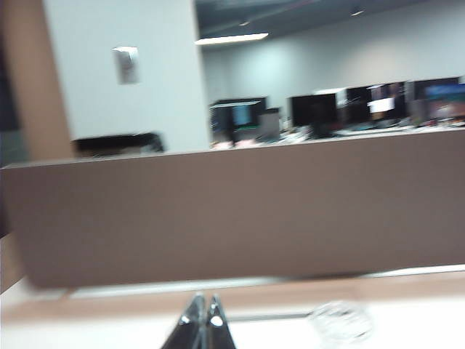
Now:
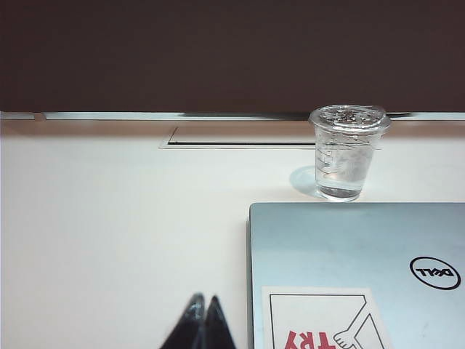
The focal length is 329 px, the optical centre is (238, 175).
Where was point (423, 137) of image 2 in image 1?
[410, 298]
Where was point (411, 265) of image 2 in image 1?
out of view
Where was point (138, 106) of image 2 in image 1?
[152, 280]
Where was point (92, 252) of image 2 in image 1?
out of view
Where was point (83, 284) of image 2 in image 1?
out of view
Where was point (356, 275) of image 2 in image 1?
out of view
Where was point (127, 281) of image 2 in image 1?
out of view
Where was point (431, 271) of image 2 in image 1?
out of view
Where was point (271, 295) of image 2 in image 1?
out of view
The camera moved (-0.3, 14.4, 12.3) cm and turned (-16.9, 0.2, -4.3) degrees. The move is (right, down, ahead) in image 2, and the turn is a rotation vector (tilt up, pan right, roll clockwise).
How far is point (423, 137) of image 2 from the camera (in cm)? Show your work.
Match in image 1: (410, 298)
Lens distortion: small
With the camera's turn undone = (410, 298) rotated by (16.9, -0.2, 4.3) degrees = (392, 207)
Parallax in y = 207 - 137 = 70 px
Pixels from centre = 207 - 175 = 32 px
Depth = (focal length × move down - pixels from centre × move ahead) / parallax = (329 × 14.4 - 32 × 12.3) / 70 = (4737.6 - 393.6) / 70 = 4344 / 70 = 62.1 cm
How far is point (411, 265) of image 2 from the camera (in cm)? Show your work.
Match in image 1: out of view, so can't triangulate
Depth ≈ 30.5 cm
